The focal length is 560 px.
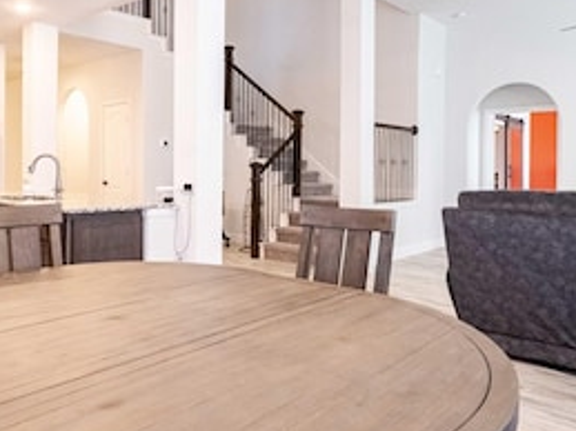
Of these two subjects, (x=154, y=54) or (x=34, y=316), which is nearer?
(x=34, y=316)

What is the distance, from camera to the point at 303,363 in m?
1.19

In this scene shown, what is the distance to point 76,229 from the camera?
3674 millimetres

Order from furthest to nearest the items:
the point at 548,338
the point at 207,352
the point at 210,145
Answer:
the point at 210,145 → the point at 548,338 → the point at 207,352

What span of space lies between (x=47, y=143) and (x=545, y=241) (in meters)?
4.81

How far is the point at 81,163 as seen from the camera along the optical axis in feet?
24.2

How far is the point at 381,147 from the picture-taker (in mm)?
6920

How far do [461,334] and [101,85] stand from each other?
22.1ft

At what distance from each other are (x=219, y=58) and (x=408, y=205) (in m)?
3.67

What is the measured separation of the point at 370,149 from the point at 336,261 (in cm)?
361

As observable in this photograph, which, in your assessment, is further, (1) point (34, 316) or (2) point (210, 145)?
(2) point (210, 145)

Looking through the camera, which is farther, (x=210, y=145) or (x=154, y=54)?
(x=154, y=54)

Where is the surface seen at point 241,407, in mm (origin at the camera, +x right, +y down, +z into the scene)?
(-82, 319, 980)

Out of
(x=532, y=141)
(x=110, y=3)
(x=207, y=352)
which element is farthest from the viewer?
(x=532, y=141)

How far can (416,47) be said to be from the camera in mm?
7162

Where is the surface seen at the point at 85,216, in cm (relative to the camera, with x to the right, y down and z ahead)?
(-136, -1, 370)

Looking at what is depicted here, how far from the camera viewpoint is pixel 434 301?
4674 mm

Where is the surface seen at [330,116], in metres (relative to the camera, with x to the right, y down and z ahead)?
(0.55, -1.36, 7.51)

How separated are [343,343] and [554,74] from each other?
703cm

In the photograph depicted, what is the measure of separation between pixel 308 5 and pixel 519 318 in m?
5.61

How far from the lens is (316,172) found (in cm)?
745

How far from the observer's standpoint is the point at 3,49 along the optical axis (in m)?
6.63

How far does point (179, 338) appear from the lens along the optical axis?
1316mm
